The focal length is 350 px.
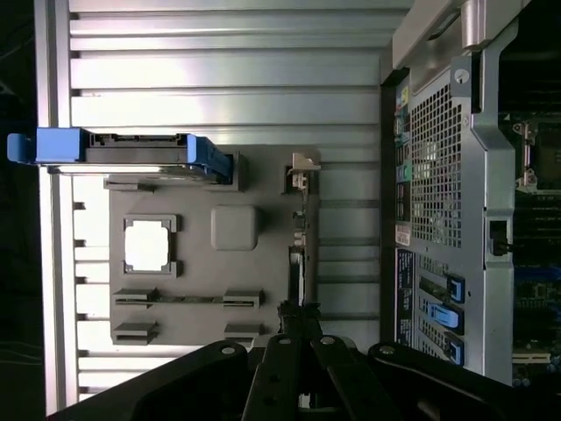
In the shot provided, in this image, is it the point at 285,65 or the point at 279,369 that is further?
the point at 285,65

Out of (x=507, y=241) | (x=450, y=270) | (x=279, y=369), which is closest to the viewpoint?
(x=279, y=369)

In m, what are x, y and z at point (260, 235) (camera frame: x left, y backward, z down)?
(0.020, -0.359, 0.021)

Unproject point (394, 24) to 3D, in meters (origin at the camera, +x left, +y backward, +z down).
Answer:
(-0.118, -0.351, -0.195)

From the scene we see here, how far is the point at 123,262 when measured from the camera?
0.345m

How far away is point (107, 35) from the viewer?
362 millimetres

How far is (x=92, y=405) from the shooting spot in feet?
0.245

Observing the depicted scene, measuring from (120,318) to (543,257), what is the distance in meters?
0.436

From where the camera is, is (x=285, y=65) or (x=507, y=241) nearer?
(x=507, y=241)

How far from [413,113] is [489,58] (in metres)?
0.095

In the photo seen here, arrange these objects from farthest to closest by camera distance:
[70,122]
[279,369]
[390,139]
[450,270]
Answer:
[70,122] → [390,139] → [450,270] → [279,369]

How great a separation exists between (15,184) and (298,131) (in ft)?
4.343

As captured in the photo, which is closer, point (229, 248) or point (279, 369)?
point (279, 369)

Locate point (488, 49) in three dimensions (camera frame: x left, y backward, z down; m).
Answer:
(-0.125, -0.204, -0.099)

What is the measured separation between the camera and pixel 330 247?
363 mm

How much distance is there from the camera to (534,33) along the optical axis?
0.289 meters

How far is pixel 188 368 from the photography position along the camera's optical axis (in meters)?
0.091

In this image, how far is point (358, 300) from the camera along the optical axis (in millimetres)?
364

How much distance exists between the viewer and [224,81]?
0.359 meters

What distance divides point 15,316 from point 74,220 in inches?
48.14

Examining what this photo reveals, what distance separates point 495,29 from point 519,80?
0.595ft

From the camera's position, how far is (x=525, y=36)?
295mm

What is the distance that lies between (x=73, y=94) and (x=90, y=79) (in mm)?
26
